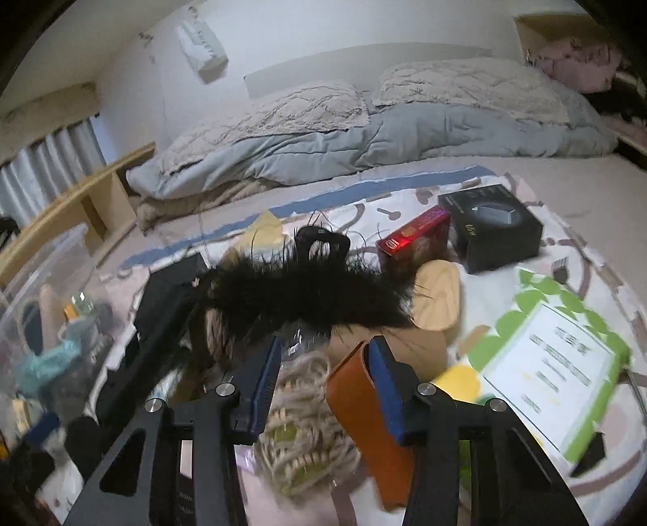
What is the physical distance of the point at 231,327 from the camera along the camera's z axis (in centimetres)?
16.8

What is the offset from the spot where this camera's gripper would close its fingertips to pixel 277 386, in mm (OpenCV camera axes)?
(-30, 29, 10)

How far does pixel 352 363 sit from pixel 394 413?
0.037 m

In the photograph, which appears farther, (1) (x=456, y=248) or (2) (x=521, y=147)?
(2) (x=521, y=147)

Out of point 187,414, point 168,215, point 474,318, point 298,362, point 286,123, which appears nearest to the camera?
point 187,414

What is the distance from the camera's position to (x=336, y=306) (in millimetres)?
169

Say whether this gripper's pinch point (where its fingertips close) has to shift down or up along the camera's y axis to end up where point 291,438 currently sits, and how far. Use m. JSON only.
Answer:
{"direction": "down", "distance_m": 0.059}

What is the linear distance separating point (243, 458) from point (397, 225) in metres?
0.303

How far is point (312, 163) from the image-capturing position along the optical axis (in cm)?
57.2

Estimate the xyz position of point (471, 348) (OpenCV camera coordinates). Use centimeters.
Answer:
(8.1, 3.9, 11.9)

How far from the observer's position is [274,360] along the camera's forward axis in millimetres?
101

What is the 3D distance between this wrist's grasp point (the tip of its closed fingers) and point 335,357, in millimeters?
31

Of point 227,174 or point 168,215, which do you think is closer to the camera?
point 227,174

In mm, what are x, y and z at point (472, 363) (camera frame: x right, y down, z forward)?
(78, 46, 111)

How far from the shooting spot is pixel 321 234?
180 mm

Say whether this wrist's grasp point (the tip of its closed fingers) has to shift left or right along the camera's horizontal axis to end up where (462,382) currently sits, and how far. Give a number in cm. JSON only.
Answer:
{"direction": "right", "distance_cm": 6.9}

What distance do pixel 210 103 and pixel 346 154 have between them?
79.4cm

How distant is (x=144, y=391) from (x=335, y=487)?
0.166 meters

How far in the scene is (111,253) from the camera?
670 mm

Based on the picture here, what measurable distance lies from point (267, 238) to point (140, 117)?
1.243 meters

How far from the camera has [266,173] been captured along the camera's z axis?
0.602m

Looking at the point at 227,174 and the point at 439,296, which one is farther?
the point at 227,174

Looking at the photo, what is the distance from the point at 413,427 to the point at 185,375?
0.181 m

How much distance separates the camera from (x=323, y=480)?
12.2 centimetres

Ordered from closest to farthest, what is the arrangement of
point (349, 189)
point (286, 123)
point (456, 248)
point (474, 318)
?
point (474, 318), point (456, 248), point (349, 189), point (286, 123)

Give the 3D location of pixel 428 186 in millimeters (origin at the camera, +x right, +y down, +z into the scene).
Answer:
(164, -148, 358)

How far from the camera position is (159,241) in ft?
1.924
